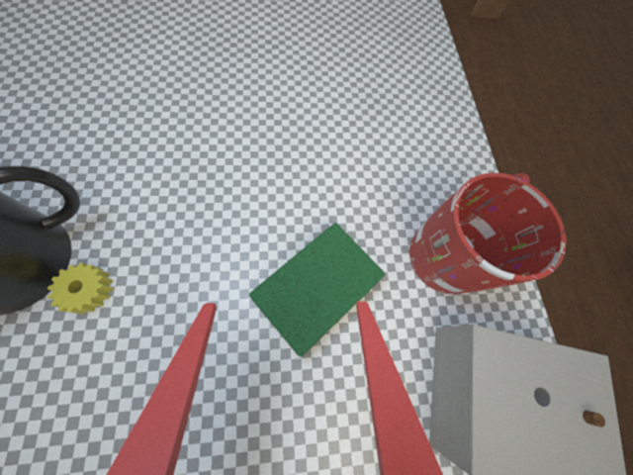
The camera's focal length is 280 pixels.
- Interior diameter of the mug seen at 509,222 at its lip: 7.4cm
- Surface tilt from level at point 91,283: 0°
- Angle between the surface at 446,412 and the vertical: 0°
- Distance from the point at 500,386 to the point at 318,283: 14.1cm
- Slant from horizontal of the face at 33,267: 90°
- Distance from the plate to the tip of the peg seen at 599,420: 0.7cm
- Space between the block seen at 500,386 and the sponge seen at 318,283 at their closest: 6.5cm
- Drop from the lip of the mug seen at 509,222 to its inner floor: 8.3cm
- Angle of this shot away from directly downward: 21°
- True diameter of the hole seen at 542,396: 1.2cm
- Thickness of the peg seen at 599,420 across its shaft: 0.8cm
